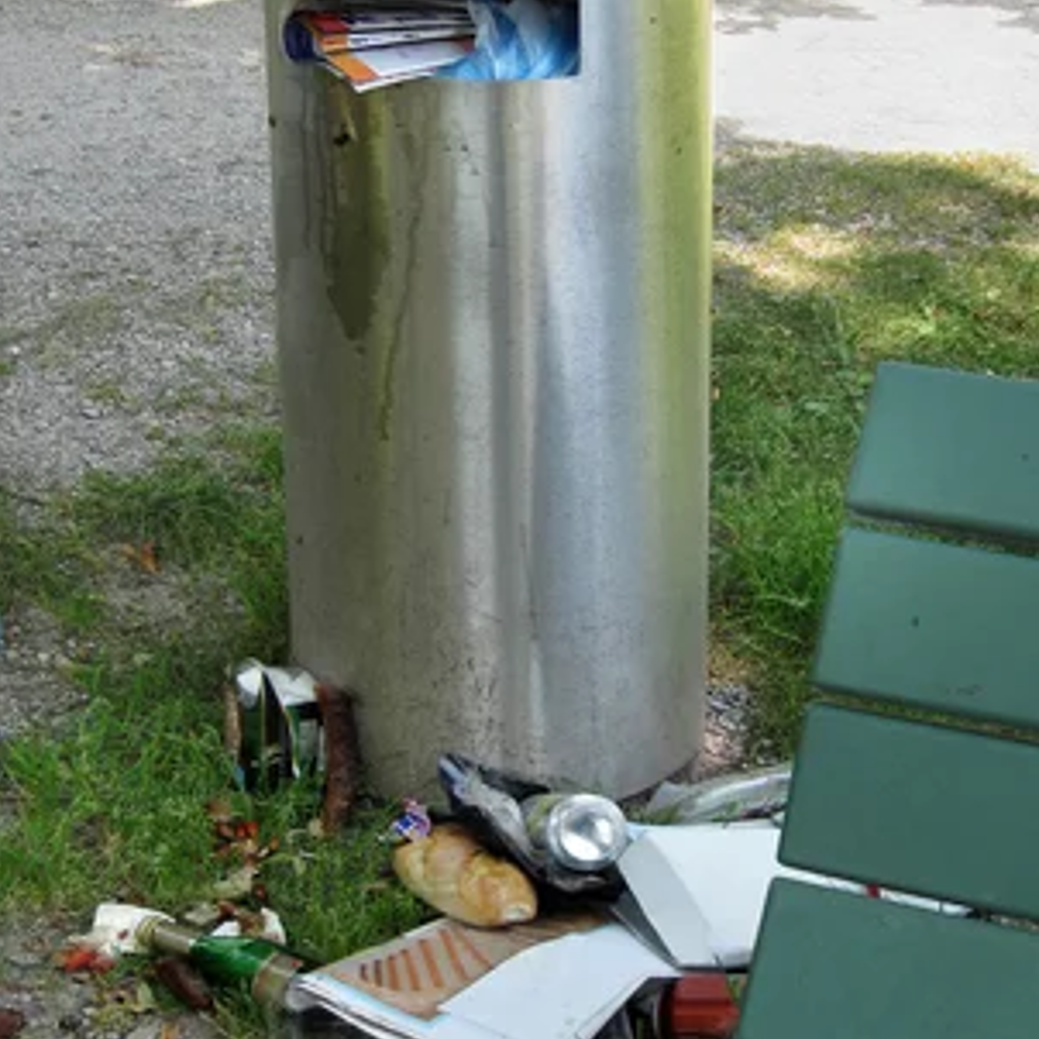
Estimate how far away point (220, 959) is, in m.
2.984
